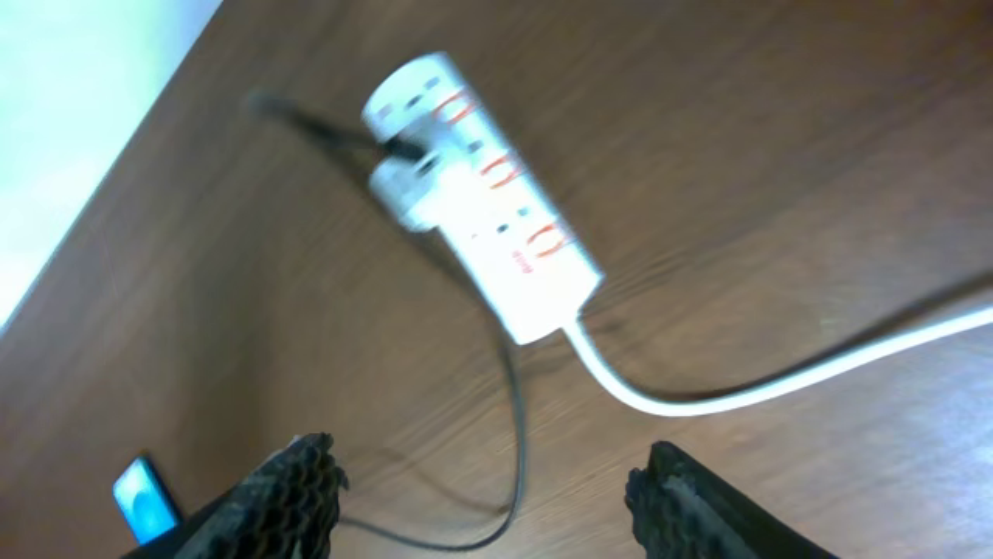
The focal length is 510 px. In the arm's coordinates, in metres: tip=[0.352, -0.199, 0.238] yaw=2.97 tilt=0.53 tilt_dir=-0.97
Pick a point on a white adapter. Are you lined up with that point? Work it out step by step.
White adapter: pixel (467, 193)
Where the gripper would land: (638, 311)
Offset right in the image ~ -0.106 m
Offset up in the image ~ 0.075 m
Image right, in the arm's axes = (cos(yaw), sin(yaw)) = (cos(2.97), sin(2.97)) = (-0.985, 0.171)
Image up, in the arm's axes = (-sin(yaw), cos(yaw)) = (-0.171, -0.985)
Move = offset right * image right + offset up * image up = -0.106 * (-0.985, 0.171) + 0.075 * (-0.171, -0.985) = (0.092, -0.092) m
Target = tip + move = (0.352, -0.199) + (0.092, -0.092) = (0.444, -0.291) m
Length of the move = sqrt(0.092**2 + (-0.092)**2) = 0.130 m
Lined up (within 0.02 m)? 0.130 >= 0.02, so no
